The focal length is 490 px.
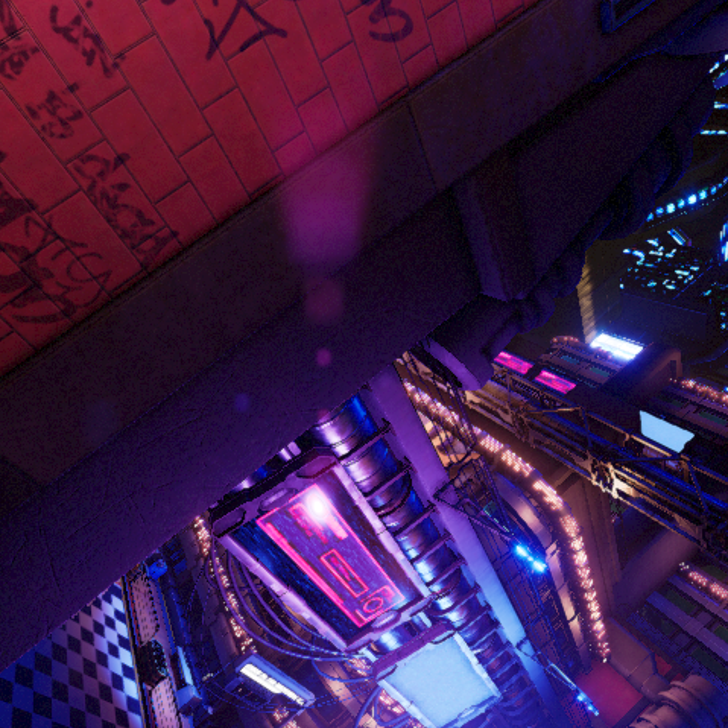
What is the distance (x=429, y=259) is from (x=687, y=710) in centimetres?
3923

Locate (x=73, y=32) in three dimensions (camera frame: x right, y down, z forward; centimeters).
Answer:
(-270, -306, 448)

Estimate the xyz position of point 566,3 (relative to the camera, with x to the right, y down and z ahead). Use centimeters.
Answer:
(259, -465, 685)

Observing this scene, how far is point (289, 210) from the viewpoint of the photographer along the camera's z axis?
583cm

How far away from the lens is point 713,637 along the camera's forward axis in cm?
4514

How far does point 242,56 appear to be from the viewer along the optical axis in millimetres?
5298

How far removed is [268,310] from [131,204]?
6.33 feet

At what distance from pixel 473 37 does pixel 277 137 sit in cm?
300

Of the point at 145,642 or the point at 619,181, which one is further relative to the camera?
the point at 145,642

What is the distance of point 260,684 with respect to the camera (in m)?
18.0

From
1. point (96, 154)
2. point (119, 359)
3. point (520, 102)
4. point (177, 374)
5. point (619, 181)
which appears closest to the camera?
point (96, 154)

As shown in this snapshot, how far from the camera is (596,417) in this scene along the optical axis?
2470 cm

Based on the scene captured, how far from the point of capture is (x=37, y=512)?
660cm

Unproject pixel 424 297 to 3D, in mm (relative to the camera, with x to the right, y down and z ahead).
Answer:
(1059, -1170, 8923)

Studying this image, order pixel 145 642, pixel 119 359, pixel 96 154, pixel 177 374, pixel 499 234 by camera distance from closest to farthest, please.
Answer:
pixel 96 154 → pixel 119 359 → pixel 177 374 → pixel 499 234 → pixel 145 642

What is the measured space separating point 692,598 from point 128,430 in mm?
57909

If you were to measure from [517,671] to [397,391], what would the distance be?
1817 centimetres

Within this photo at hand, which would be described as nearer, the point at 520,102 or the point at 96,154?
the point at 96,154

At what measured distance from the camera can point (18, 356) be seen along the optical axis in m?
5.09

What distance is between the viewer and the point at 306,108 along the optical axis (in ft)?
19.2

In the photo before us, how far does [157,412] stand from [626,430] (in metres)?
22.6

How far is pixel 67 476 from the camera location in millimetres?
6652

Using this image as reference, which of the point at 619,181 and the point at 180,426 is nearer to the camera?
the point at 180,426
